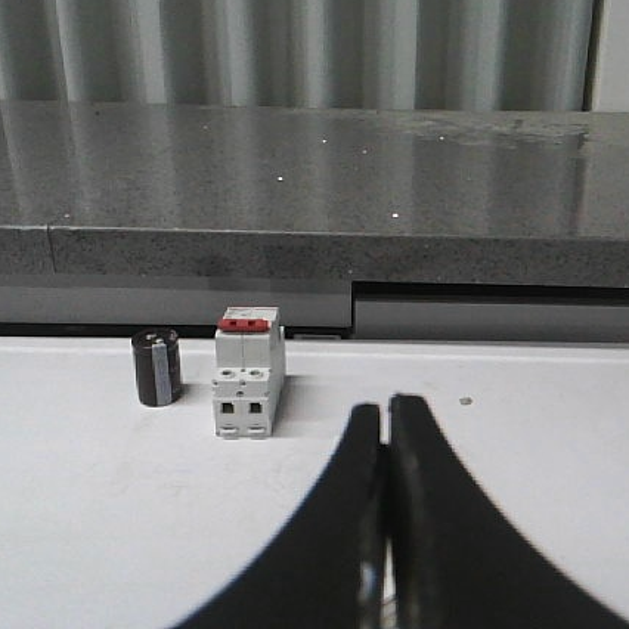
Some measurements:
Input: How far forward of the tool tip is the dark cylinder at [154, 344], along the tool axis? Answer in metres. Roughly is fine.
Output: 0.33 metres from the fingertips.
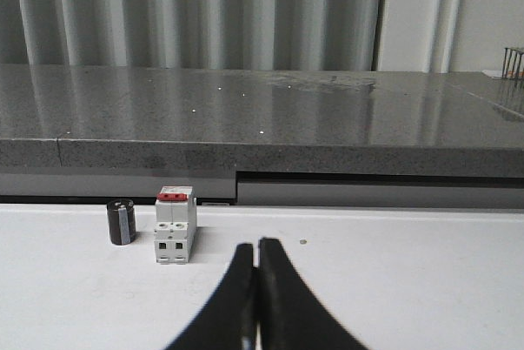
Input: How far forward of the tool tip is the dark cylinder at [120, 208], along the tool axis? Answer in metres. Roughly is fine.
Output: 0.33 metres from the fingertips.
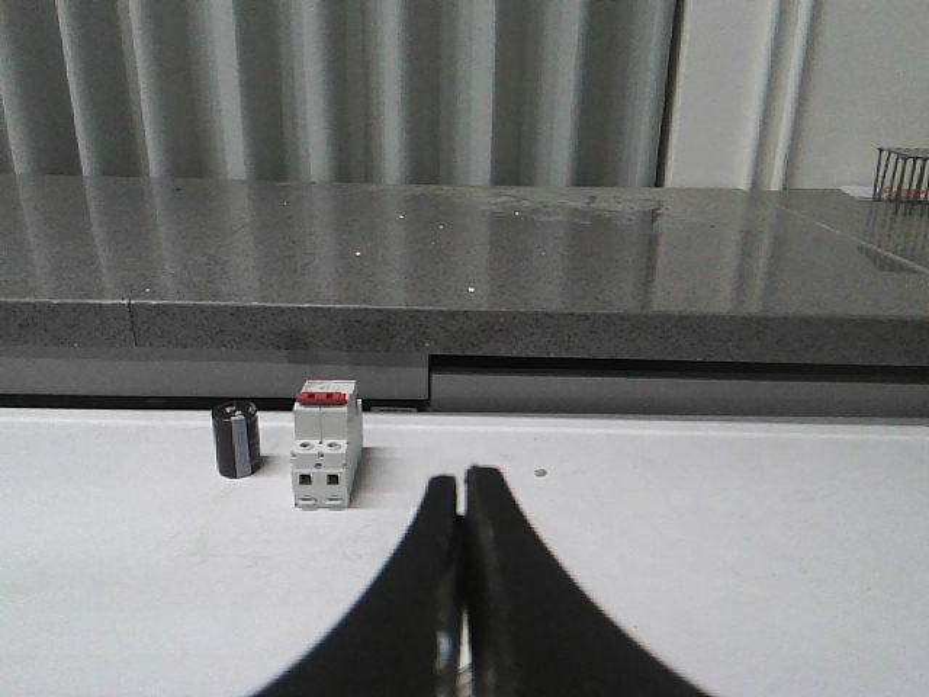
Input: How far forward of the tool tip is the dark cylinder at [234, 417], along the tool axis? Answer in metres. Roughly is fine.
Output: 0.33 metres from the fingertips.
